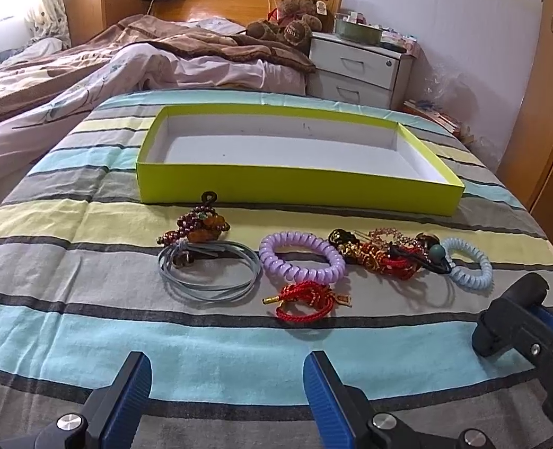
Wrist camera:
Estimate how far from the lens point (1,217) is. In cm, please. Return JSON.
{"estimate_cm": 19.6}
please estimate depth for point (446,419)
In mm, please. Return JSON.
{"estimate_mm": 127}
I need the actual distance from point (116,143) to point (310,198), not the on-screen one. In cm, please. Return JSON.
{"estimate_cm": 21.2}
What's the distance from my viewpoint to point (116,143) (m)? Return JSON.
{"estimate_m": 0.309}
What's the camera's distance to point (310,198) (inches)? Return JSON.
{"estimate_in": 9.9}
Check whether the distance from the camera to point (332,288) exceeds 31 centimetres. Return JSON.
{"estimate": false}
